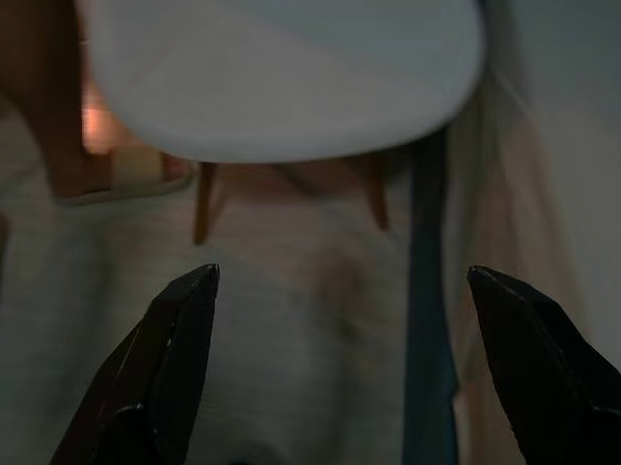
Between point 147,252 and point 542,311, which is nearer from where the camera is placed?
point 542,311

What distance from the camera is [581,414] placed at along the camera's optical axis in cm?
6.8

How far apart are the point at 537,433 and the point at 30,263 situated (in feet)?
3.086

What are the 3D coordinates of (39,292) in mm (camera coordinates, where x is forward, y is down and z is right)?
(800, 114, -514)

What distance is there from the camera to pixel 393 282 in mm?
833

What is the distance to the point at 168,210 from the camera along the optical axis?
858 millimetres

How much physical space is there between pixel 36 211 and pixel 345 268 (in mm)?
634

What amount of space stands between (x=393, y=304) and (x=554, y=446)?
0.755 m

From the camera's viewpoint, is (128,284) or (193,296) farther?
(128,284)

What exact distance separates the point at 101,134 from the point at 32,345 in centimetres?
43.8

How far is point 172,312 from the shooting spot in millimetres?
83

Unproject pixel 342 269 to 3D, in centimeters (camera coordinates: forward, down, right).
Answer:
(83.6, 7.3, 6.4)

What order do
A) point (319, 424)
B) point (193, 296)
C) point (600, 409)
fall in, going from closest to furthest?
point (600, 409) < point (193, 296) < point (319, 424)

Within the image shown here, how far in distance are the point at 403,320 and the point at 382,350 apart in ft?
0.233

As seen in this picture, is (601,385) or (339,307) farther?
(339,307)

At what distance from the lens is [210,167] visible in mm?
880

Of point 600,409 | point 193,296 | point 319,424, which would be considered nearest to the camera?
point 600,409

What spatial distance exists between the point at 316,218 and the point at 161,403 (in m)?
0.802

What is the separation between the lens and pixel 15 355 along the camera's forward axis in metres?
0.764

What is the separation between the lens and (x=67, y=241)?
83.3cm

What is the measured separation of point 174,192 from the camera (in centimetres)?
87.1

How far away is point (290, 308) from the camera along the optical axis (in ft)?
2.649

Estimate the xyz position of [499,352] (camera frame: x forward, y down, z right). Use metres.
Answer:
(0.097, 0.028, 0.043)
